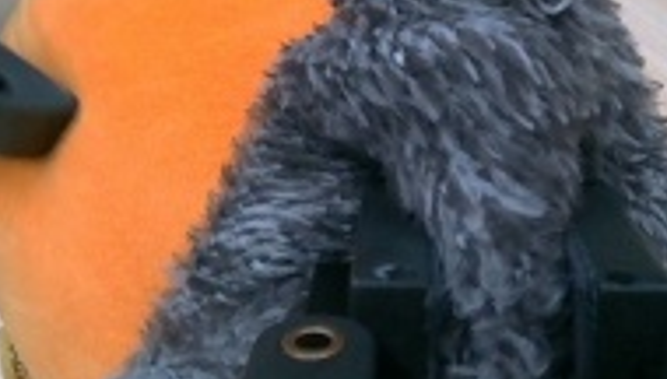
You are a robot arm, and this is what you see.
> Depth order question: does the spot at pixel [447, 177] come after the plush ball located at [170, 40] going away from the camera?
no
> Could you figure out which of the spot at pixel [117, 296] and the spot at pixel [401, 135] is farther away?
the spot at pixel [117, 296]
